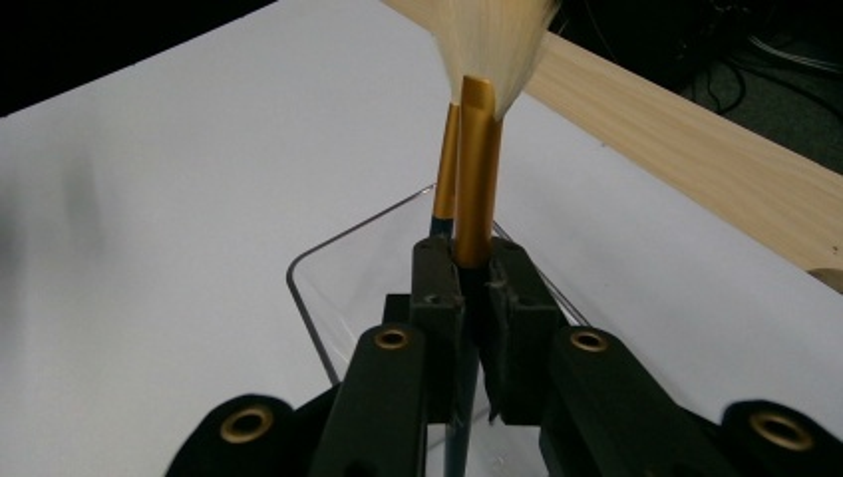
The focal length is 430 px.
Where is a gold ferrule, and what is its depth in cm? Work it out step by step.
Pixel: (482, 130)
Edges: (474, 267), (482, 81)
Size in the image = sqrt((482 - 474)^2 + (267 - 81)^2) = 186 px
Actual size ≈ 3.8 cm
Depth = focal length * actual size / size in the image = 430 * 3.8 / 186 = 8.8 cm
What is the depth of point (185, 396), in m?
0.222
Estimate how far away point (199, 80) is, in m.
0.414
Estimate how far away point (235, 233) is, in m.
0.287
